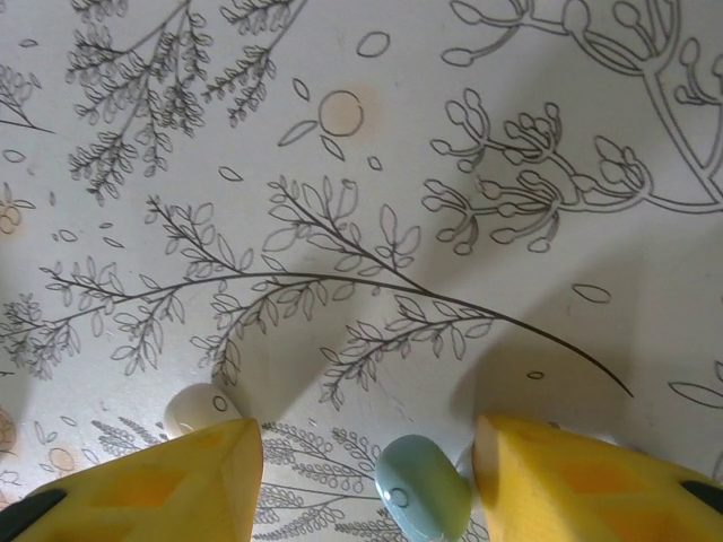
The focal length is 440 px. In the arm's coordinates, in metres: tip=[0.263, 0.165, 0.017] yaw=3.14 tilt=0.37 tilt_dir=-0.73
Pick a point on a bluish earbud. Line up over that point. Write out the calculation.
Bluish earbud: pixel (420, 489)
Where the gripper would land: (378, 421)
Error right in the image ≈ 0.012 m
Error up in the image ≈ -0.004 m
Image right, in the arm's axes = (cos(yaw), sin(yaw)) = (cos(3.14), sin(3.14)) = (-1.000, 0.002)
Image up, in the arm's axes = (-sin(yaw), cos(yaw)) = (-0.002, -1.000)
Move = error right × image right + error up × image up = 0.012 × (-1.000, 0.002) + (-0.004) × (-0.002, -1.000) = (-0.012, 0.004) m
Target = tip + move = (0.263, 0.165) + (-0.012, 0.004) = (0.251, 0.169) m
Distance to move = √((-0.012)² + 0.004²) = 0.013 m
Lined up to begin with (within 0.02 m)? 0.013 < 0.02, so yes
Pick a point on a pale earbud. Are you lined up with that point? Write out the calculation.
Pale earbud: pixel (201, 408)
Where the gripper would land: (378, 421)
Error right in the image ≈ -0.039 m
Error up in the image ≈ 0.003 m
Image right, in the arm's axes = (cos(yaw), sin(yaw)) = (cos(3.14), sin(3.14)) = (-1.000, 0.002)
Image up, in the arm's axes = (-sin(yaw), cos(yaw)) = (-0.002, -1.000)
Move = error right × image right + error up × image up = -0.039 × (-1.000, 0.002) + 0.003 × (-0.002, -1.000) = (0.039, -0.003) m
Target = tip + move = (0.263, 0.165) + (0.039, -0.003) = (0.302, 0.162) m
Distance to move = √(0.039² + (-0.003)²) = 0.039 m
Lined up (within 0.02 m)? 0.039 ≥ 0.02, so no
